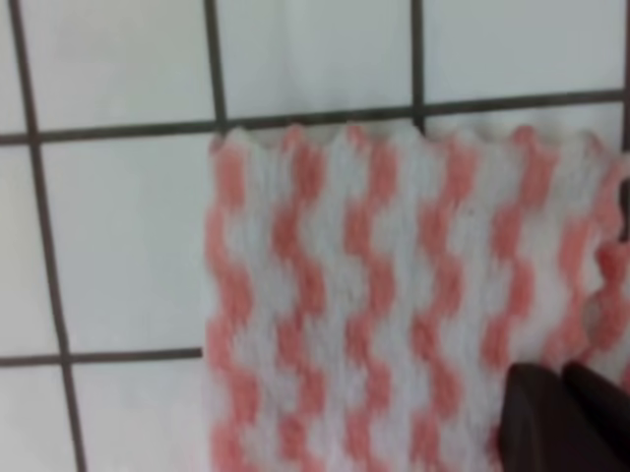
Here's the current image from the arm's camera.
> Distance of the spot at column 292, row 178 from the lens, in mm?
I'd estimate 140 mm.
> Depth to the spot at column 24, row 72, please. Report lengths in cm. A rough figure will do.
Roughly 14 cm from the viewpoint.
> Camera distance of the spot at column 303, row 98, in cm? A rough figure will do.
About 14 cm.
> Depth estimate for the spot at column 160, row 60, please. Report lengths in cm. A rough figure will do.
Roughly 14 cm.
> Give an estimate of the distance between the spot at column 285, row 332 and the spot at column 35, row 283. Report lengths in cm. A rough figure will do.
Approximately 7 cm.
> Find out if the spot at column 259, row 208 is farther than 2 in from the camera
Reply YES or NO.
YES
